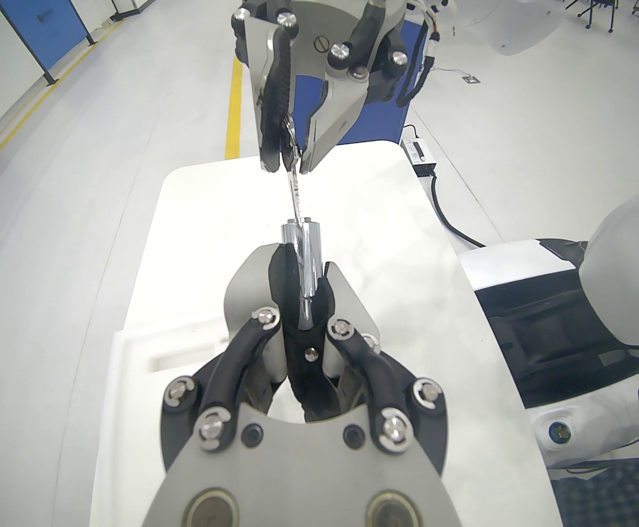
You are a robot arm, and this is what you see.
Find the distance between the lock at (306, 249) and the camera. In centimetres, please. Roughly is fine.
11 centimeters

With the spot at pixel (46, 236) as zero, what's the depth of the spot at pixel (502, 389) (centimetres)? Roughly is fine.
-104 centimeters

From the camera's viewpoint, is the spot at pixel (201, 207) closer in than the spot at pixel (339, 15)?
no

